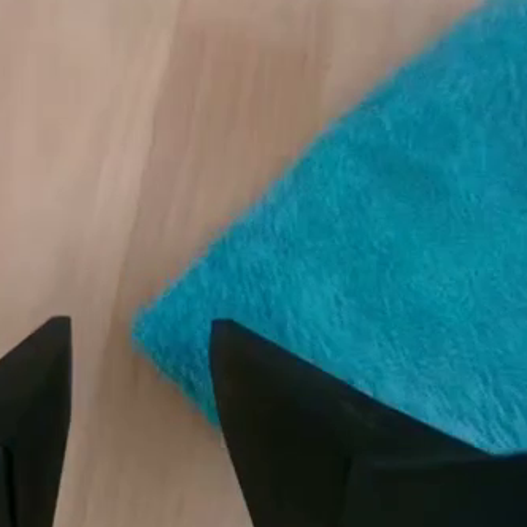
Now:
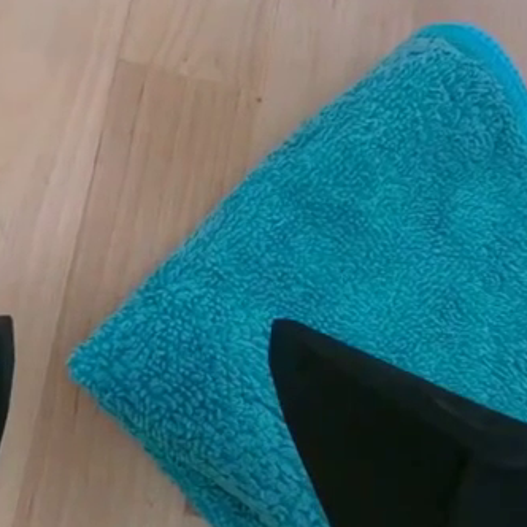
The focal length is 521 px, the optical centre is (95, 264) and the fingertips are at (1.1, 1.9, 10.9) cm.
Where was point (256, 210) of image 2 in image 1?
[329, 174]
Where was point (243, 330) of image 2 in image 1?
[315, 297]
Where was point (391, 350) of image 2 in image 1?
[472, 323]
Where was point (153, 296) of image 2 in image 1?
[219, 261]
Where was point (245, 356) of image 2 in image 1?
[318, 323]
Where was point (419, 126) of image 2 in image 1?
[512, 83]
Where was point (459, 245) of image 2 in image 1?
out of view
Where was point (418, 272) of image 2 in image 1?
[504, 240]
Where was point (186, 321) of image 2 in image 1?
[255, 287]
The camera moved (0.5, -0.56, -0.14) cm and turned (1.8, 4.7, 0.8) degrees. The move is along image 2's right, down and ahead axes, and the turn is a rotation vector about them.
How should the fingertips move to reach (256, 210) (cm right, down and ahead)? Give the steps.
Match in image 1: (329, 174)
Lens distortion: small
With the camera's turn undone = (329, 174) rotated by (-1.8, -4.7, -0.8) degrees = (277, 191)
Disparity in x = 277 - 256 = 21 px
Pixels from centre = 277 - 95 = 182 px
Depth = (focal length × move right - pixels from centre × move ahead) / disparity = (521 × 0.5 - 182 × (-0.14)) / 21 = (260.5 - (-25.48)) / 21 = 285.98 / 21 = 13.6 cm
Right of the camera = (x - centre x) × depth / focal length = (256 - 95) × 13.6 / 521 = 4.2 cm
Down from the camera = (y - centre y) × depth / focal length = (210 - 264) × 13.6 / 521 = -1.4 cm
Offset = (right, down, depth) - fingertips = (4.2, -1.4, 13.6) - (1.1, 1.9, 10.9) = (3.1, -3.3, 2.7) cm
Between the fingers? no
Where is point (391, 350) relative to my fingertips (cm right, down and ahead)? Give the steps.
Match in image 1: (472, 323)
Lens distortion: small
With the camera's turn undone = (472, 323) rotated by (-1.8, -4.7, -0.8) degrees = (412, 331)
Disparity in x = 412 - 391 = 21 px
Pixels from centre = 412 - 95 = 317 px
Depth = (focal length × move right - pixels from centre × move ahead) / disparity = (521 × 0.5 - 317 × (-0.14)) / 21 = (260.5 - (-44.38)) / 21 = 304.88 / 21 = 14.5 cm
Right of the camera = (x - centre x) × depth / focal length = (391 - 95) × 14.5 / 521 = 8.2 cm
Down from the camera = (y - centre y) × depth / focal length = (350 - 264) × 14.5 / 521 = 2.4 cm
Offset = (right, down, depth) - fingertips = (8.2, 2.4, 14.5) - (1.1, 1.9, 10.9) = (7.1, 0.5, 3.6) cm
Between the fingers? no
